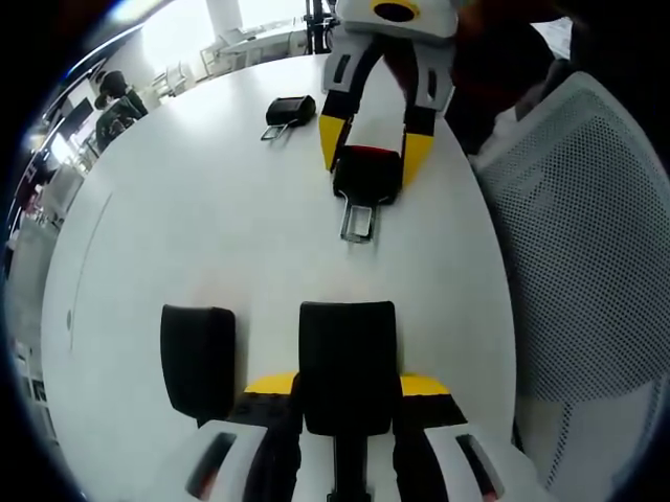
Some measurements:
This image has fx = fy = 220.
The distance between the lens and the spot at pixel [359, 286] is 14 cm.
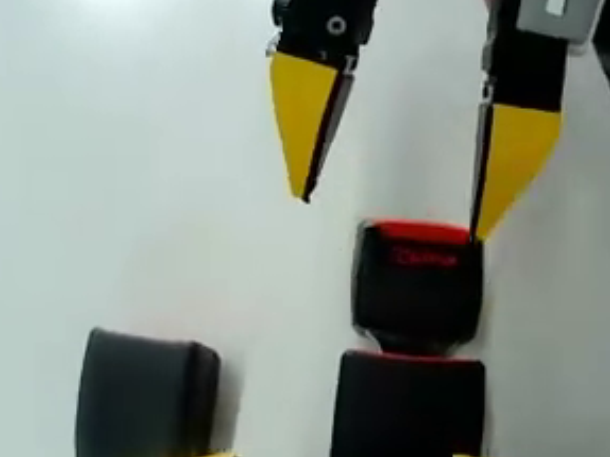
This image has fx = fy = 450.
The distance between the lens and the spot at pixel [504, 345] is 16 cm.
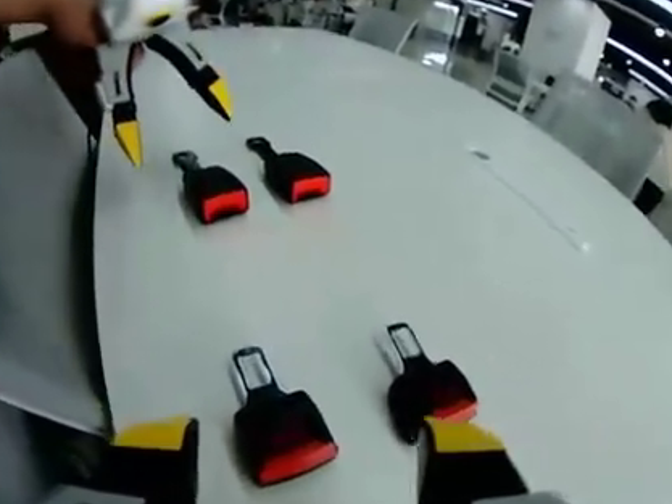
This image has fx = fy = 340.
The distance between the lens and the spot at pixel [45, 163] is 24 cm.
